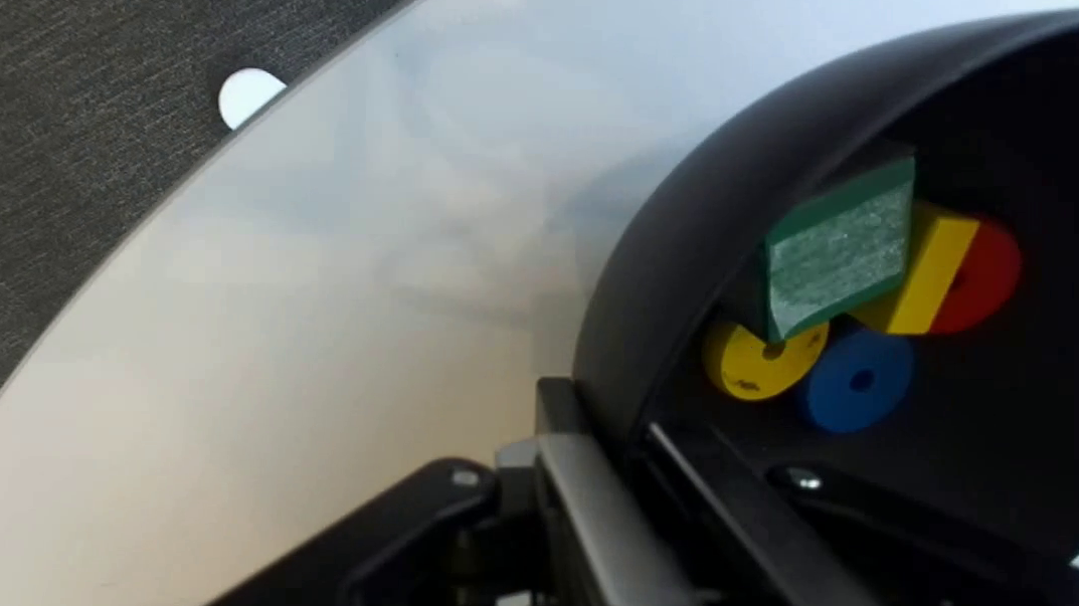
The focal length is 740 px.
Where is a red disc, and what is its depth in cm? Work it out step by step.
Pixel: (987, 277)
Opposite edges: (962, 330), (1008, 233)
Span in the image = √((1008 - 962)² + (330 - 233)²) = 107 px
True span ≈ 2.6 cm
Depth = focal length · true span / span in the image = 740 · 2.6 / 107 = 18.0 cm
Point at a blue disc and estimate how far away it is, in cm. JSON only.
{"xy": [855, 395], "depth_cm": 19.8}
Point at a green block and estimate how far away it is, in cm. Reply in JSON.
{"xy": [844, 247], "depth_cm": 15.4}
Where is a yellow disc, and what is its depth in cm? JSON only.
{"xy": [749, 365], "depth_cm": 18.2}
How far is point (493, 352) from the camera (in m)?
0.232
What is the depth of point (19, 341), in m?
0.933
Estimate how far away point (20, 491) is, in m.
0.223
